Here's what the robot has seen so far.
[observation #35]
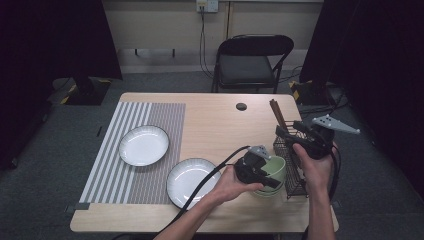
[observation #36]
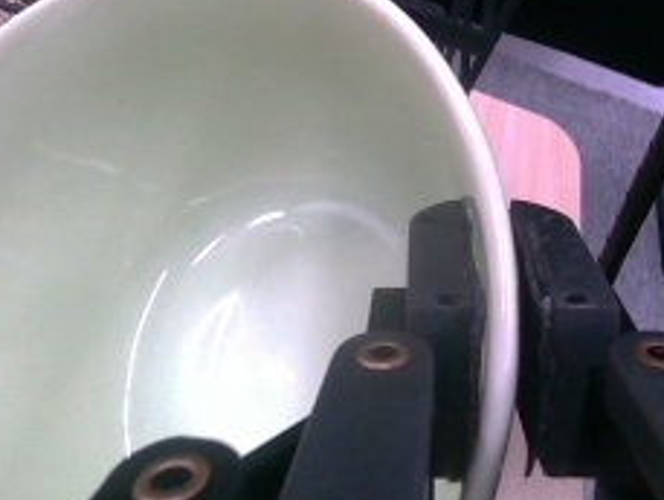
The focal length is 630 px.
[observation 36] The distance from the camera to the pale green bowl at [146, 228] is 17.9 centimetres.
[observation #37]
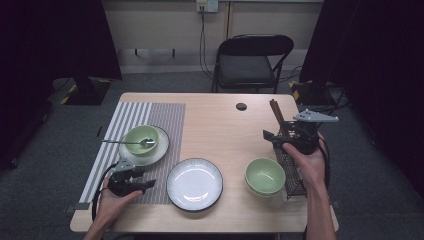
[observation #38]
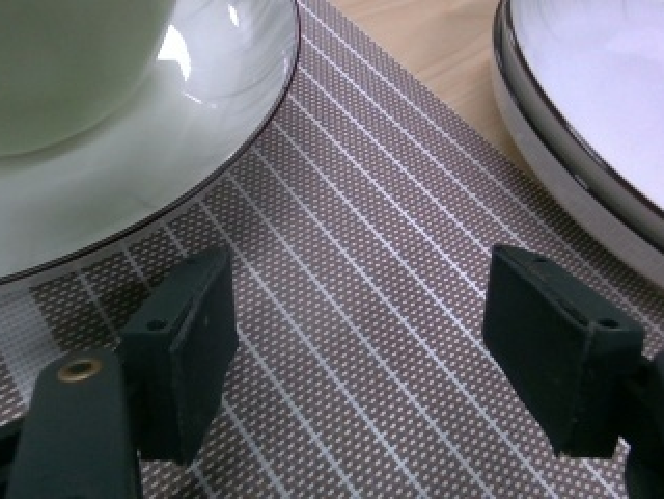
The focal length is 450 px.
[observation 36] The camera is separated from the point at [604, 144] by 133.3 centimetres.
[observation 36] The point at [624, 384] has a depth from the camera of 6.2 centimetres.
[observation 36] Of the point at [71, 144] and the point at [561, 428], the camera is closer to the point at [561, 428].
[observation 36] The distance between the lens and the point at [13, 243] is 15.3 centimetres.
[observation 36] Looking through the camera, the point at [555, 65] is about 139.4 centimetres away.
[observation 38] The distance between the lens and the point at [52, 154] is 13.0 centimetres.
